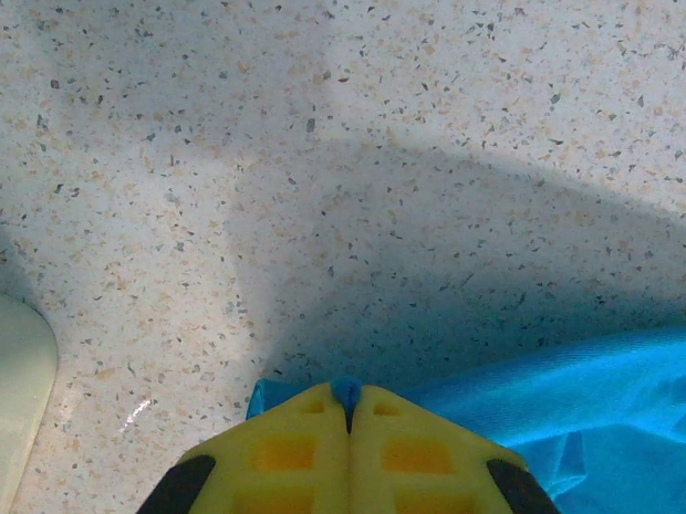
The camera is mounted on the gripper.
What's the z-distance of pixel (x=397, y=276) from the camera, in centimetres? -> 17.1 centimetres
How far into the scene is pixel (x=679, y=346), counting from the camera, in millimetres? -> 161 millimetres
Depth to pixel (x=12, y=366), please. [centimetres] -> 14.9 centimetres
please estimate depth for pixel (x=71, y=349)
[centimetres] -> 17.2 centimetres
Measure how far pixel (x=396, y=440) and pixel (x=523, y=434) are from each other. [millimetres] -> 118 millimetres
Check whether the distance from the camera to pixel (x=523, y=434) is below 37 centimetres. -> Yes
